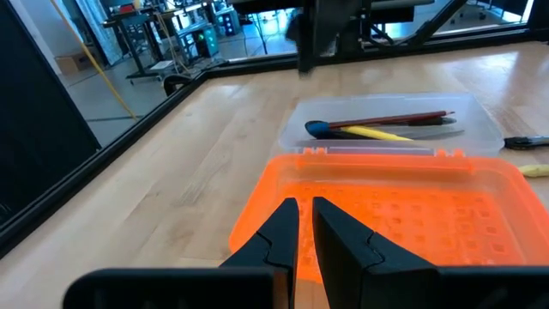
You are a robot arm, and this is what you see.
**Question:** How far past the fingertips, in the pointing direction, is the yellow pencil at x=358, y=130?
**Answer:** 0.223 m

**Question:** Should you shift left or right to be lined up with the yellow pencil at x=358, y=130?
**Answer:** Right

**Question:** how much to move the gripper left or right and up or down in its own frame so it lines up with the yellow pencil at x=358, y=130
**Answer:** Right by 0.086 m and down by 0.026 m

